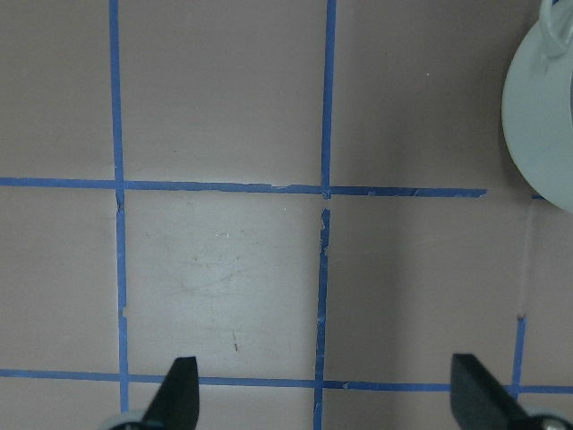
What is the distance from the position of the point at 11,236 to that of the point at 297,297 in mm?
349

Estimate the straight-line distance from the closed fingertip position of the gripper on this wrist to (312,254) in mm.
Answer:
330

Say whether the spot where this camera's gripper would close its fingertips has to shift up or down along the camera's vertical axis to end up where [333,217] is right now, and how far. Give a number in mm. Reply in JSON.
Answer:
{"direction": "up", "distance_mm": 57}

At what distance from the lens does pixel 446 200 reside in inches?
18.85

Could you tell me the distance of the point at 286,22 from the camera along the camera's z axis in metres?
0.456

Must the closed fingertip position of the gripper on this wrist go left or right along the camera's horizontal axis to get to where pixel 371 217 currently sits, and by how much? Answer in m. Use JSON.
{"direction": "right", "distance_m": 0.083}

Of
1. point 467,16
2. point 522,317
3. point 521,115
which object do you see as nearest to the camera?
point 521,115

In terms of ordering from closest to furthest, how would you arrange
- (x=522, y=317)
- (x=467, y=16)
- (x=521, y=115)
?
(x=521, y=115) < (x=467, y=16) < (x=522, y=317)

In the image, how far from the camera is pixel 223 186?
18.93 inches

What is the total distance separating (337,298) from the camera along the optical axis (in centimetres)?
49.7

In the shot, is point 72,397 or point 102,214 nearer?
point 102,214

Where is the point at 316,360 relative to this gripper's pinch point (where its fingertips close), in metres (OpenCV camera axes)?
(0.021, 0.118, 0.347)

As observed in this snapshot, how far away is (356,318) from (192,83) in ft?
1.092

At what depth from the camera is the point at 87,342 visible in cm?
50.9

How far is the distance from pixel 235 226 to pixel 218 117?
12.6 cm

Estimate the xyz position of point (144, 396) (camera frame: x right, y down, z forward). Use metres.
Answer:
(-0.180, 0.224, 0.516)

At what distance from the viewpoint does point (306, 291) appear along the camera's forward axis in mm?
496

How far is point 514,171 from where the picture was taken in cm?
47.3

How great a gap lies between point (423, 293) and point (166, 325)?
312 mm

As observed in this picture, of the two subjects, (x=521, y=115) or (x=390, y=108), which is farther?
(x=390, y=108)

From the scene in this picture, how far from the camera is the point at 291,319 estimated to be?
19.72 inches

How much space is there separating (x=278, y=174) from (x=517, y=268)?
0.302 m

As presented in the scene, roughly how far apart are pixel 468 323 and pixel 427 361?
0.067m

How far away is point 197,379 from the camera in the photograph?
0.489 ft

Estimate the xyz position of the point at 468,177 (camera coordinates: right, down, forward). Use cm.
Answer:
(20.6, -4.4, 47.5)

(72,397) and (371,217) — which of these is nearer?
(371,217)

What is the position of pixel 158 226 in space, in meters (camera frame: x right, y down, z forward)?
(-0.153, 0.011, 0.488)
